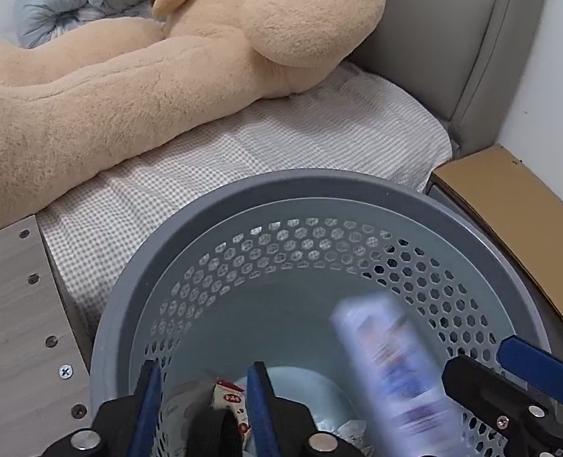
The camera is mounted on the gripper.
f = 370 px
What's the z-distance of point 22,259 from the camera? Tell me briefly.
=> 20.2 cm.
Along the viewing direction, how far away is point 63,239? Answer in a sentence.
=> It's roughly 34.6 cm from the lens.
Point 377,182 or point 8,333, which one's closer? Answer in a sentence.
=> Point 8,333 is the nearer one.
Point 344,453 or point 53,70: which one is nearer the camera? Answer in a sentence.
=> Point 344,453 sits closer.
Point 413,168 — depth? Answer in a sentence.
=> That's 59.7 cm.
